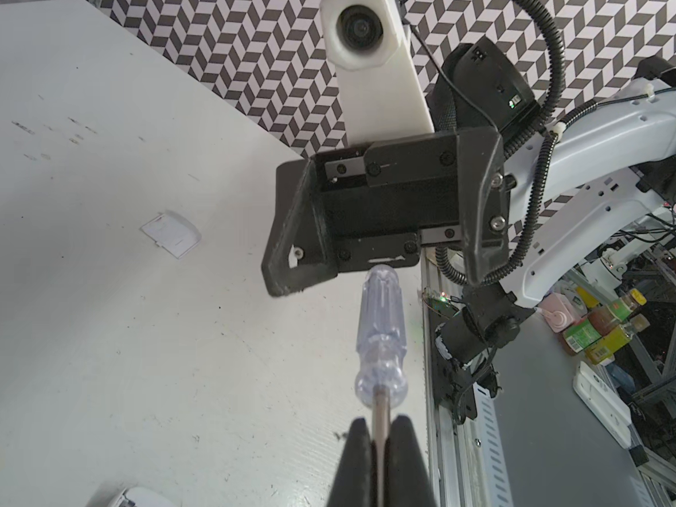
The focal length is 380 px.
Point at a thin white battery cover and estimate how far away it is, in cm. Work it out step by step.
Pixel: (171, 234)
Endpoints: (155, 216), (190, 248)
Size in the image = √((190 − 155)² + (248 − 216)²) = 47 px
True size ≈ 5.1 cm
Distance = focal length × true size / size in the image = 380 × 5.1 / 47 = 41.2 cm
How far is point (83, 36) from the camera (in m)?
0.563
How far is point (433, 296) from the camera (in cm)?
64.9
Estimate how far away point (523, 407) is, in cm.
62.0
